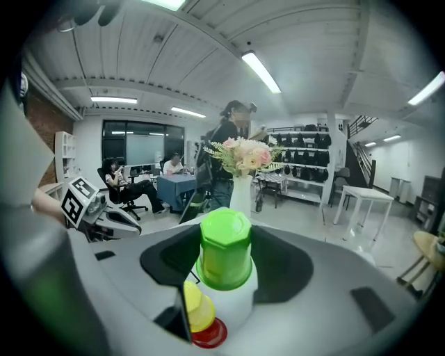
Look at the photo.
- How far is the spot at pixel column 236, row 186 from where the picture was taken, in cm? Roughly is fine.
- 40 cm.
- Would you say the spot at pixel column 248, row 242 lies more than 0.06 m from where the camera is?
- Yes
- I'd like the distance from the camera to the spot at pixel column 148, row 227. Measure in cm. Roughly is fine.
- It's roughly 141 cm from the lens.
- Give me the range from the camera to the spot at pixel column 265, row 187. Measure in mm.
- I'd say 2788 mm.
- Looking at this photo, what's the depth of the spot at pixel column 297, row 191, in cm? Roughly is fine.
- Approximately 283 cm.
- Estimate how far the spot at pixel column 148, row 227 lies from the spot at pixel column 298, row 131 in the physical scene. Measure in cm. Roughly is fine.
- Just about 380 cm.
